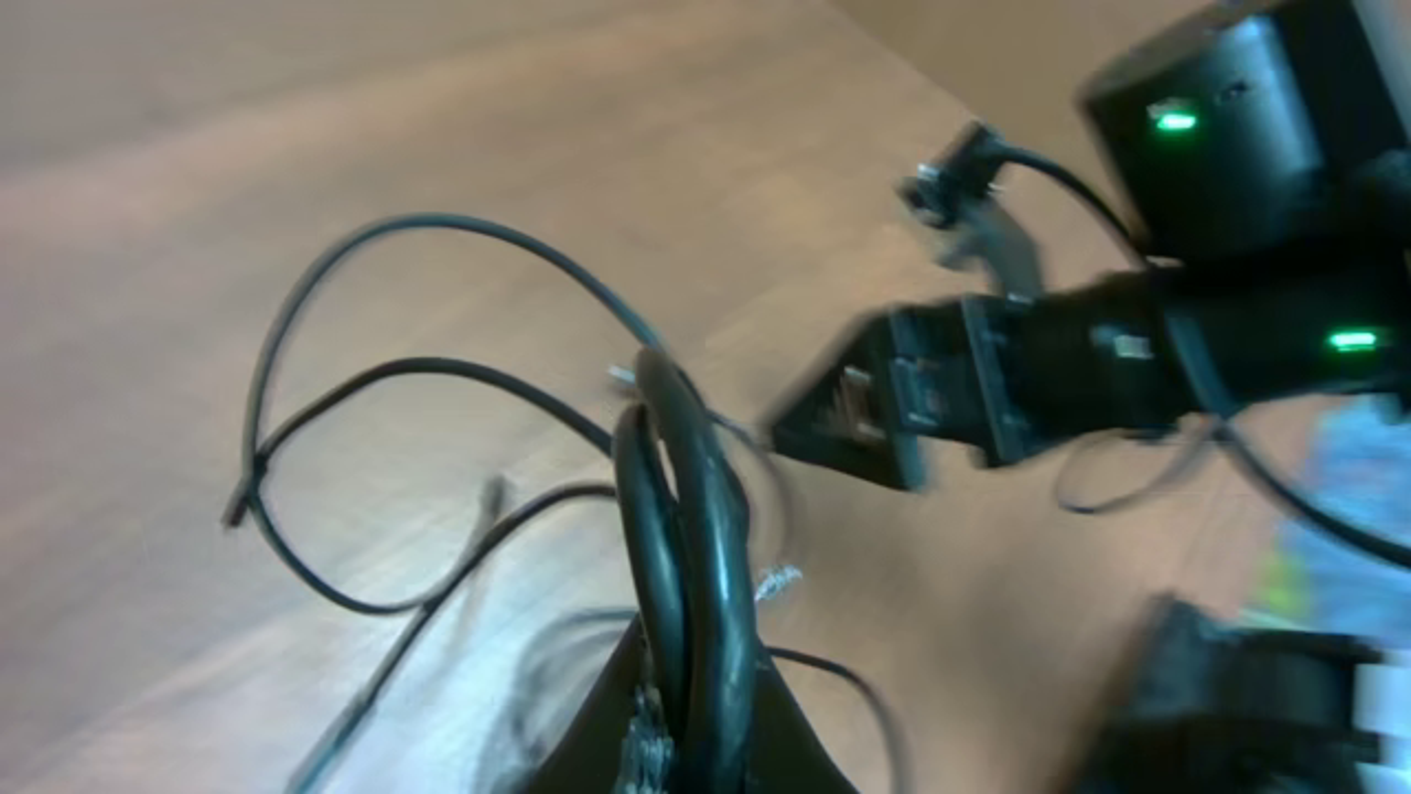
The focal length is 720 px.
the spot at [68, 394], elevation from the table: 0.0 in
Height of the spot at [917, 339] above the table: 9.3 in
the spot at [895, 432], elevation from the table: 8.6 in
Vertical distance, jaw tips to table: 12.7 in
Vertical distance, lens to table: 16.4 in
